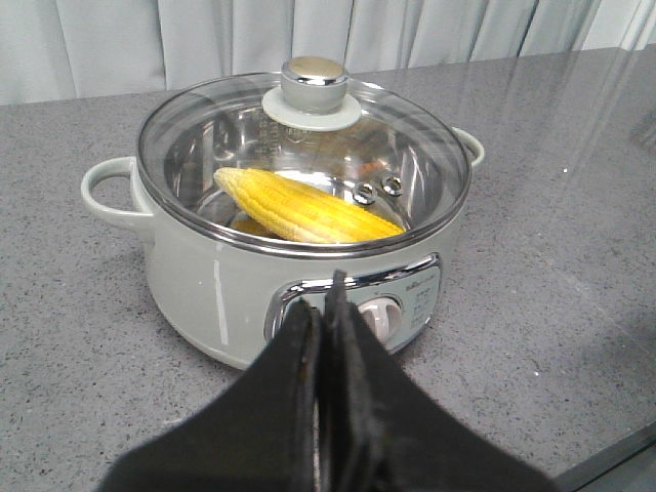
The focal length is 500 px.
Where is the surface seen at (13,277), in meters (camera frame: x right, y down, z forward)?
(-0.262, 0.045, 0.421)

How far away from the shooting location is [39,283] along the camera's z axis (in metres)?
0.418

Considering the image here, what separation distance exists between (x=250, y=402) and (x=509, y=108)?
79.4 centimetres

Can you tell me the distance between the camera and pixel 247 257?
281mm

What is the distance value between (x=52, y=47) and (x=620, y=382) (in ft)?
2.287

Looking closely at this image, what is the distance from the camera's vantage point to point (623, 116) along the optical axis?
2.618ft

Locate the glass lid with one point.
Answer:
(196, 134)

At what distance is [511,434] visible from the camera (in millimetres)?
351

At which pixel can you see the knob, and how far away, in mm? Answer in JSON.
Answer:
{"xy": [315, 81], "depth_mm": 323}

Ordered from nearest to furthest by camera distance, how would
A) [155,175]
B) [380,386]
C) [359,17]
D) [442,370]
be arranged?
[380,386], [155,175], [442,370], [359,17]

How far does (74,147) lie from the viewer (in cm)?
58.2

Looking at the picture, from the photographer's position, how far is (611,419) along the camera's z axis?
0.367m

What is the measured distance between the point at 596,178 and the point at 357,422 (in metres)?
0.659

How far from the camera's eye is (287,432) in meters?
0.064

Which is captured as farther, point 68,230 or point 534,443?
point 68,230

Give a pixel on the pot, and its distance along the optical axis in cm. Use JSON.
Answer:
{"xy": [216, 282], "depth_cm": 30.1}

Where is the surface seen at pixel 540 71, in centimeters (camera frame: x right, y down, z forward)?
(38.4, -27.6, 91.9)

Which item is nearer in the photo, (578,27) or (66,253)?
(66,253)

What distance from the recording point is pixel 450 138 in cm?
38.6

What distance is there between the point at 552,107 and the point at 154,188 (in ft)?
2.275
